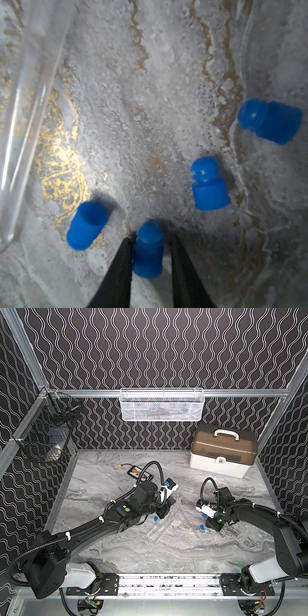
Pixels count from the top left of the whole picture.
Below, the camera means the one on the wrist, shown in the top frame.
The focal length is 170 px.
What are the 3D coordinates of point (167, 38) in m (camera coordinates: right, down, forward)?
(0.006, -0.049, 0.078)

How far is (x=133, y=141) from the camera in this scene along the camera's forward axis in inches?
3.44

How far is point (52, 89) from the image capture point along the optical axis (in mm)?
85

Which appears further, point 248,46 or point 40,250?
point 40,250

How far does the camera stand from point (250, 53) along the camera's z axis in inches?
3.07

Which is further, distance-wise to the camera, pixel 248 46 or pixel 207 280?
pixel 207 280

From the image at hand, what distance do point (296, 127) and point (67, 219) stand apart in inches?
4.69

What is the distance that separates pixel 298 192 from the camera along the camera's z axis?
0.290ft

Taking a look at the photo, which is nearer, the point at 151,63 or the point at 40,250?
the point at 151,63

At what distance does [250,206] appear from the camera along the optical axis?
91 millimetres

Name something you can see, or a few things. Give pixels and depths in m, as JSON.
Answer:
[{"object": "blue stopper", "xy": [147, 250], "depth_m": 0.085}]

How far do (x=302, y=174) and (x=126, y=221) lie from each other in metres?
0.094

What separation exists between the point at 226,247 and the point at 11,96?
0.135m

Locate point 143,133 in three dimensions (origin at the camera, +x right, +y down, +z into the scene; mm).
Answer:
(-5, -9, 87)

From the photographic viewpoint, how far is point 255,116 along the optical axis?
0.074 m

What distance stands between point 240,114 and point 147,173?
0.052m

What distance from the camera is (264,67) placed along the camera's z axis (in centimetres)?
7.9

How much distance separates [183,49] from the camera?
0.259ft
